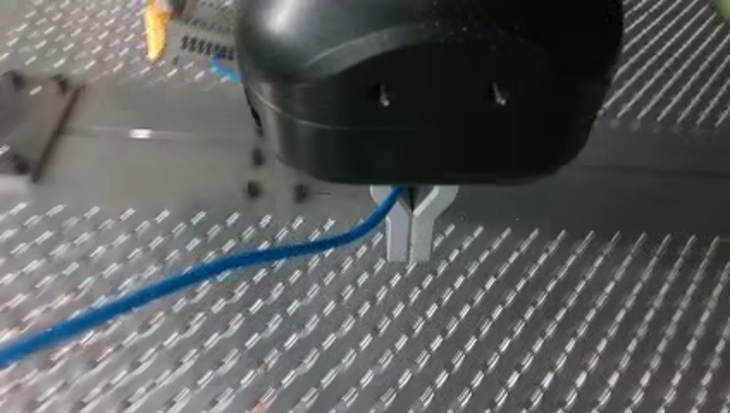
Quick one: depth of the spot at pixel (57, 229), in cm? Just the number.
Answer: 29.9
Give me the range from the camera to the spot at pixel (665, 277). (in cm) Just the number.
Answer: 34.8
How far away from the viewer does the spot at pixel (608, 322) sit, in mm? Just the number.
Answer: 317
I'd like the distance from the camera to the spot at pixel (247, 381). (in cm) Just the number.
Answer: 26.0
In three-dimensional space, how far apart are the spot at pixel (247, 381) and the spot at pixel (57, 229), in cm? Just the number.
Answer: 14.4
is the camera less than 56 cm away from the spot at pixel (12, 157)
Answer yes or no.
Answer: yes
